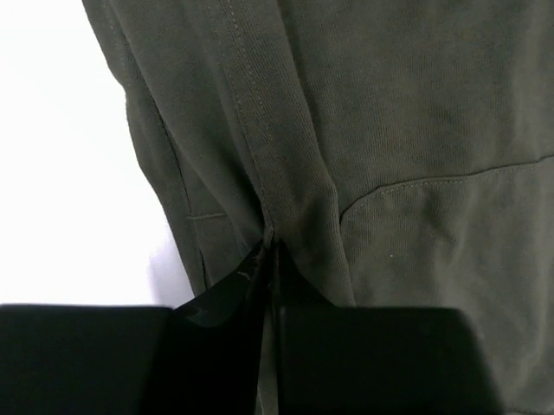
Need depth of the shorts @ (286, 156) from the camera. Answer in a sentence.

From where the picture was taken, the shorts @ (286, 156) is about 12 cm away.

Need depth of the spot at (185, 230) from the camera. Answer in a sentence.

From where the picture was taken, the spot at (185, 230) is about 15 cm away.

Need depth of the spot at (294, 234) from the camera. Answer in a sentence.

From where the picture was taken, the spot at (294, 234) is about 14 cm away.

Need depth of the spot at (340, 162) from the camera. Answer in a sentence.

From where the picture was taken, the spot at (340, 162) is about 13 cm away.

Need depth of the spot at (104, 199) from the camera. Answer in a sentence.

From where the picture was taken, the spot at (104, 199) is about 14 cm away.

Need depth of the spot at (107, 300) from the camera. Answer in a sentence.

From where the picture was taken, the spot at (107, 300) is about 16 cm away.

